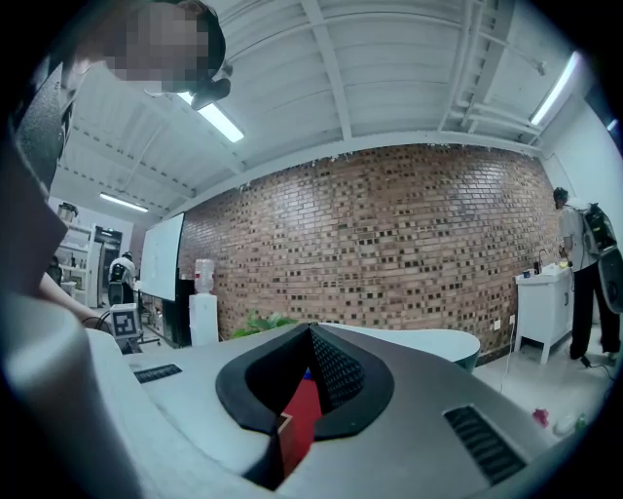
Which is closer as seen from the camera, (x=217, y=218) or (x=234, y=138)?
(x=234, y=138)

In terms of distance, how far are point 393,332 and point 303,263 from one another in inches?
44.56

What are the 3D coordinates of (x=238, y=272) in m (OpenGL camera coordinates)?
(-0.986, -0.328, -1.879)

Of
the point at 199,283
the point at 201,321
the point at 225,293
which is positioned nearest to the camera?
the point at 201,321

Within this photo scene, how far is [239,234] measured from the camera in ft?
6.55

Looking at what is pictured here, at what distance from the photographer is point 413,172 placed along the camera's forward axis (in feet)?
4.54

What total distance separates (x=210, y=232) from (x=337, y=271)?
221.0cm

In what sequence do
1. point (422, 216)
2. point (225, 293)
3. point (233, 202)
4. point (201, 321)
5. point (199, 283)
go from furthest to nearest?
1. point (233, 202)
2. point (225, 293)
3. point (199, 283)
4. point (201, 321)
5. point (422, 216)

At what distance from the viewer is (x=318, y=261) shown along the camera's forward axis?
1553mm

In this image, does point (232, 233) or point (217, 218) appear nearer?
point (232, 233)

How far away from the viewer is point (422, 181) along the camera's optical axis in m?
1.33

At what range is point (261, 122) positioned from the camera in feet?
5.23

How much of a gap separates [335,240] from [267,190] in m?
1.25

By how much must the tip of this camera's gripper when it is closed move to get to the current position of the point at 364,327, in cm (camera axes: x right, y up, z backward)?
(52.8, -72.2, -117.8)

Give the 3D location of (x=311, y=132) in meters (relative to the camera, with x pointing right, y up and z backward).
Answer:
(-0.001, 1.721, -1.839)

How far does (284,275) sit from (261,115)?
2.10m

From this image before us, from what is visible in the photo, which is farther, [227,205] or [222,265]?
[227,205]

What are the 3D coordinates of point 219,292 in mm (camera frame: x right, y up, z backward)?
(-1363, -661, -1934)

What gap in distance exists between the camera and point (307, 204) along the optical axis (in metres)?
1.73

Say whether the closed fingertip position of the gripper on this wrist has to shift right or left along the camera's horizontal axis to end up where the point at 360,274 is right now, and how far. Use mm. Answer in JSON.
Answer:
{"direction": "right", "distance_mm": 496}

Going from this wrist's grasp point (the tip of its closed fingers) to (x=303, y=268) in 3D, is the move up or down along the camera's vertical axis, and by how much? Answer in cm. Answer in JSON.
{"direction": "down", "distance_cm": 16.7}

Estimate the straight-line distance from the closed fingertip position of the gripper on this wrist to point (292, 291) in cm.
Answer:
155.3

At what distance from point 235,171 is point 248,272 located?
5.975 ft

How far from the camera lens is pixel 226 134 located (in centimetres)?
132.6

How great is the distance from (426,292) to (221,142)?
334.5 centimetres

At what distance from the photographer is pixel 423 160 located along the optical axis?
1360 millimetres

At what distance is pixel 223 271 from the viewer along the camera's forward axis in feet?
6.49
